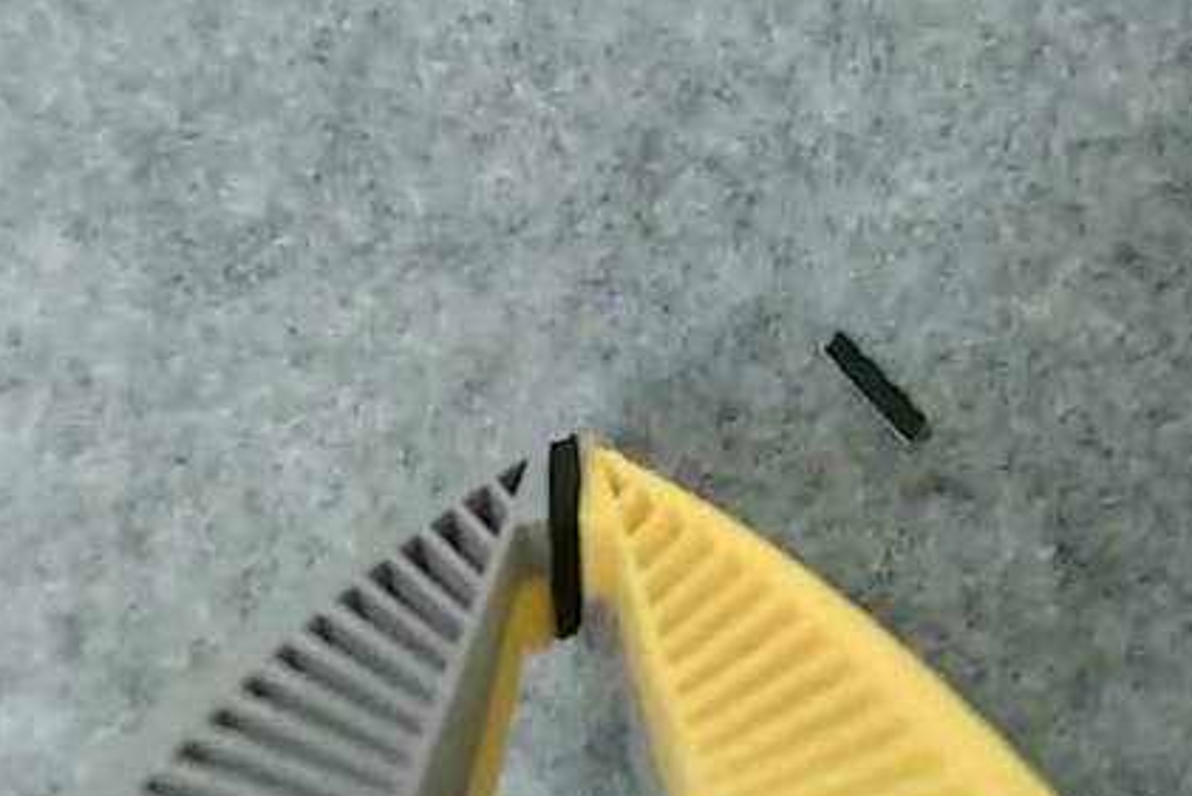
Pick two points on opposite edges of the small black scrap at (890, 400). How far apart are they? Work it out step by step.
Physical span ≈ 1.4 cm
Endpoints: (832, 338), (925, 437)
Span in pixels = √((925 - 832)² + (437 - 338)²) = 136 px
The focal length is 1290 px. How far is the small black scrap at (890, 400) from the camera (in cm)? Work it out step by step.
Distance = focal length · physical span / span in pixels = 1290 · 1.4 / 136 = 13.3 cm
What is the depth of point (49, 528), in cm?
13.5
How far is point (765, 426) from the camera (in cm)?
13.2
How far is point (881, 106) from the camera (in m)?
0.13
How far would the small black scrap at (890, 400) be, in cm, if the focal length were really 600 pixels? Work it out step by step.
Distance = focal length · physical span / span in pixels = 600 · 1.4 / 136 = 6.2 cm
